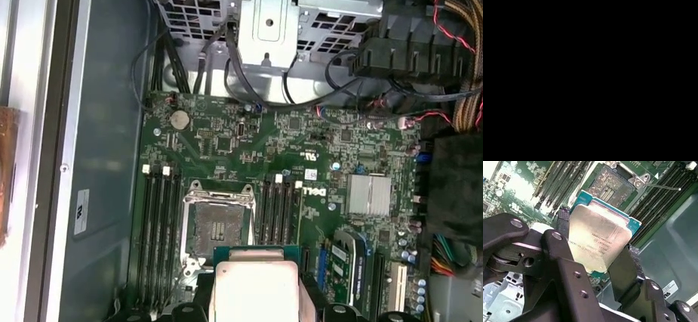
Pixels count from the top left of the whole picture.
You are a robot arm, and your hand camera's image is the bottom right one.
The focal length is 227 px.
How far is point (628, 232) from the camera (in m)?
0.143
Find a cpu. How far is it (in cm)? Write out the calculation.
Pixel: (597, 238)
Edges: (569, 221), (621, 251)
Size in pixels = sqrt((621 - 569)^2 + (251 - 221)^2) = 60 px
Physical size: about 4.0 cm
Distance = focal length * physical size / size in pixels = 227 * 4.0 / 60 = 15.1 cm
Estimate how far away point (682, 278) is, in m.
0.233
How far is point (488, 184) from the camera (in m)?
0.302
